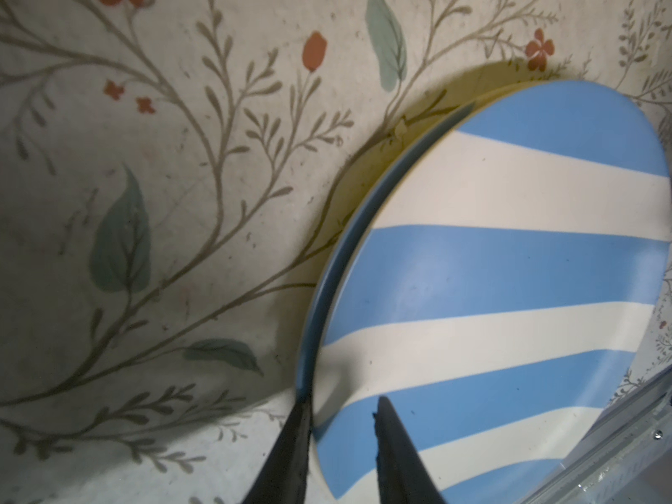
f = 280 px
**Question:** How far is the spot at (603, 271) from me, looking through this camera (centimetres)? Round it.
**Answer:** That's 14 cm.

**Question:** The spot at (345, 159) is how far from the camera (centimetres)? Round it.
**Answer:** Looks like 9 cm.

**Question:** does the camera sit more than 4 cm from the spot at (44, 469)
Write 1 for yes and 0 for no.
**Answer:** 1

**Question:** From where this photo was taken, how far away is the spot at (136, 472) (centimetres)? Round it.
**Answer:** Maybe 10 cm.

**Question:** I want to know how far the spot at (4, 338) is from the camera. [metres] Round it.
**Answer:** 0.07 m, roughly.

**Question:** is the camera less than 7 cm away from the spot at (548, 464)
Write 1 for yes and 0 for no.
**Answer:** 0

